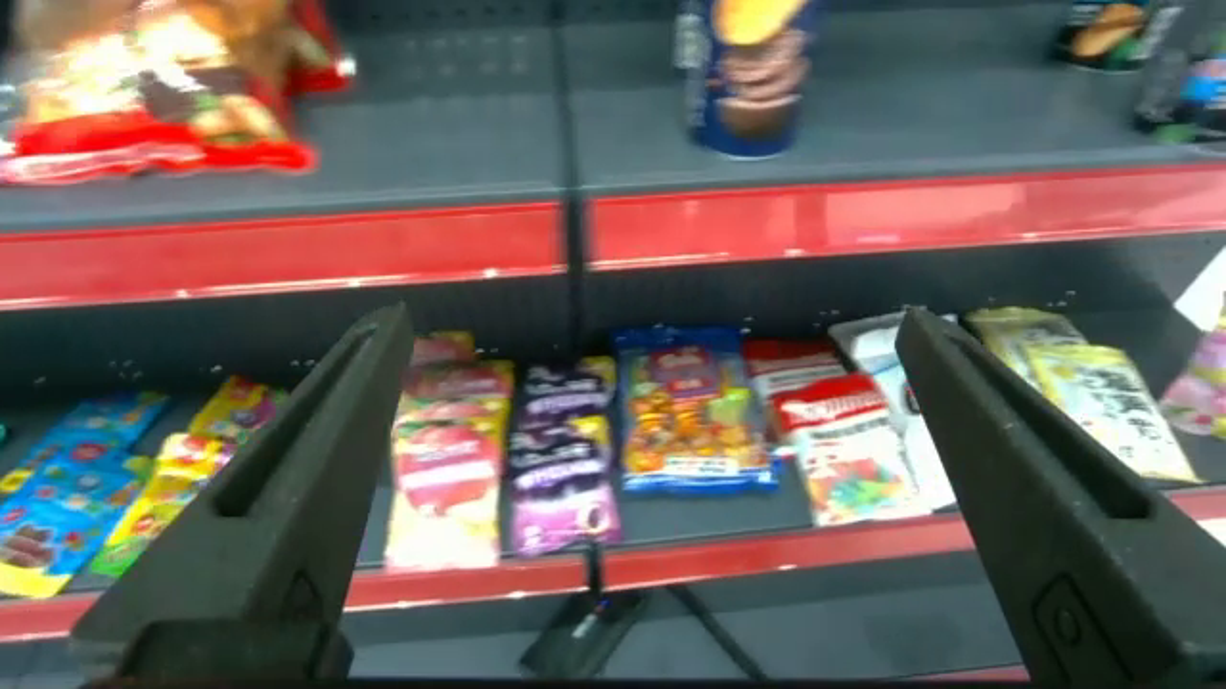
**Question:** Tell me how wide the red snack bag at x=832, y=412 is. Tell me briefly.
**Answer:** Around 11.8 cm, I'd say.

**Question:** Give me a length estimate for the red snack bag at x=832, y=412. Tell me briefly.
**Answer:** I'd say 16.9 cm.

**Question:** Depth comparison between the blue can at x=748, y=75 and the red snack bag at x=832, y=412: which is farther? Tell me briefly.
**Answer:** The red snack bag is the more distant one.

